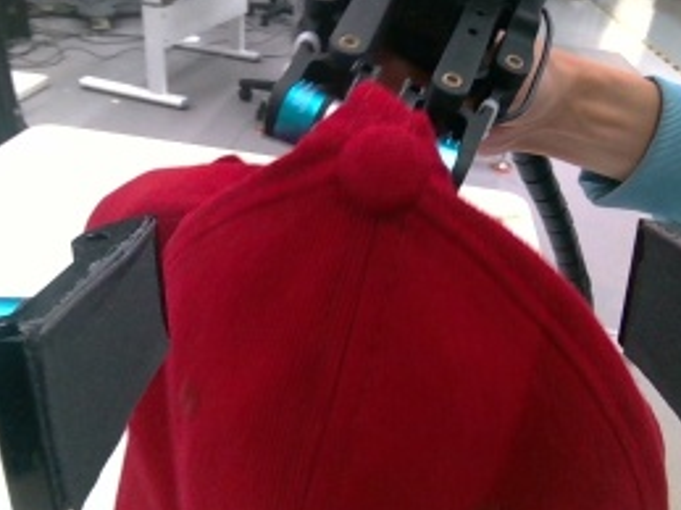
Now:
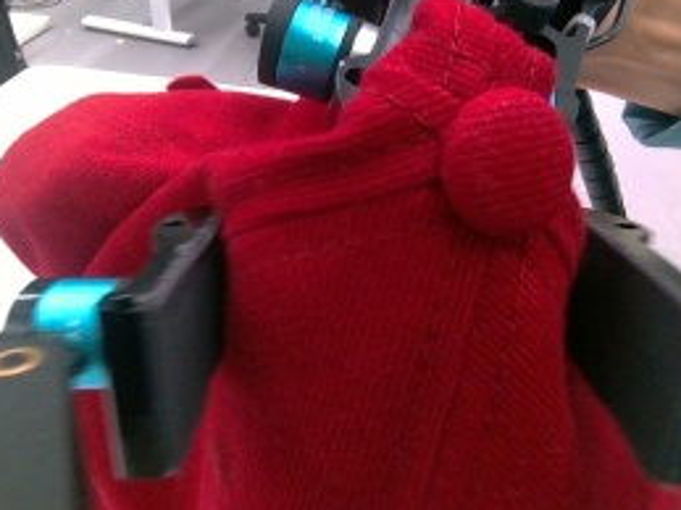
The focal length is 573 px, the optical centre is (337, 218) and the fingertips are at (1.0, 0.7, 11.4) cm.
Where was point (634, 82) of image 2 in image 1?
[581, 151]
